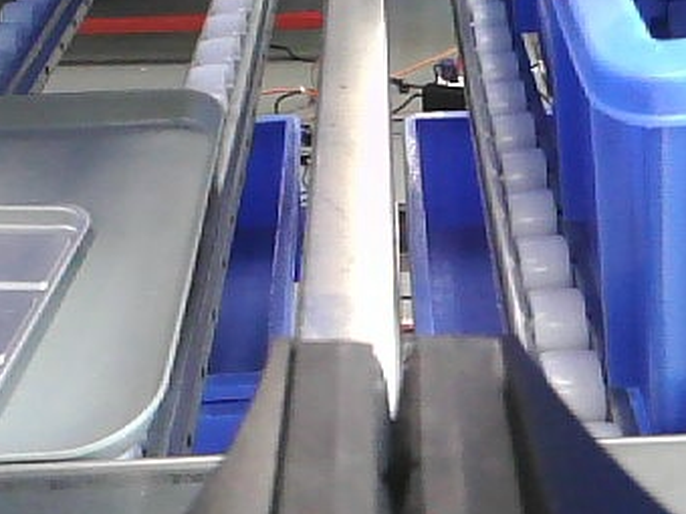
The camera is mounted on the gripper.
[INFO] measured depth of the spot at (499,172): 52.3 cm
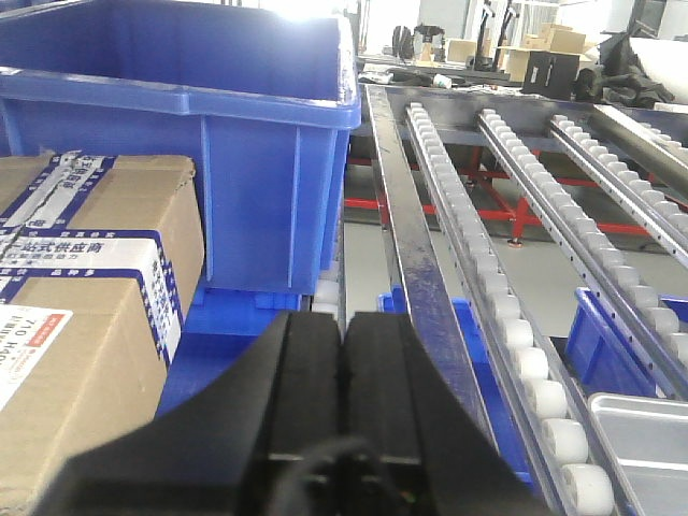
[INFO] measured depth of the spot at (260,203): 39.9 cm
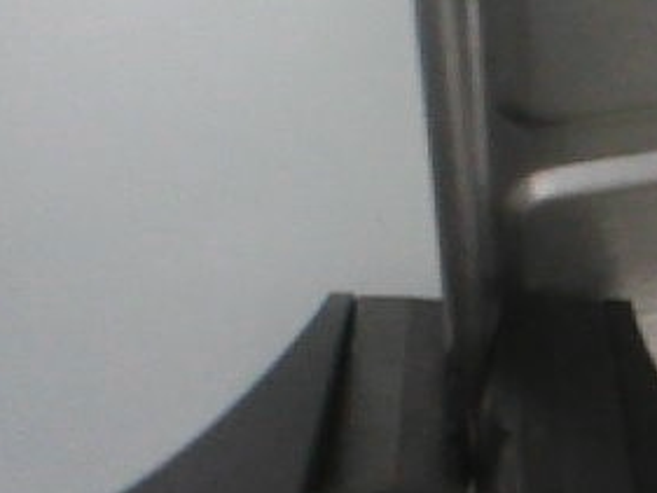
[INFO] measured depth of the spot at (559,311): 11.2 cm
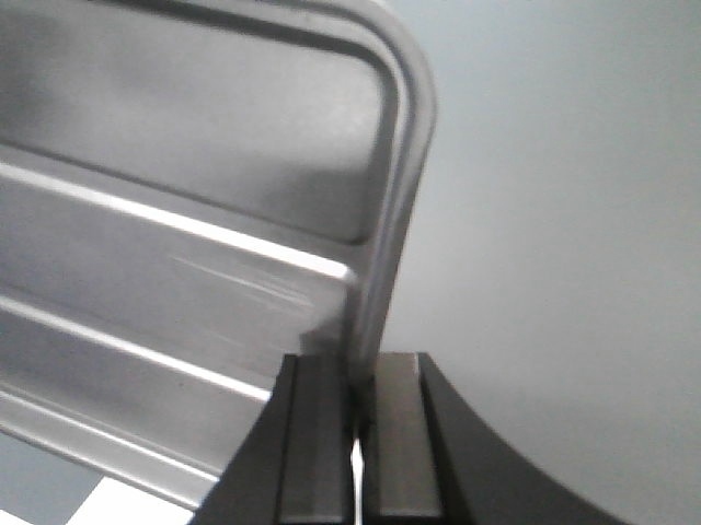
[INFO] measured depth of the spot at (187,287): 13.8 cm
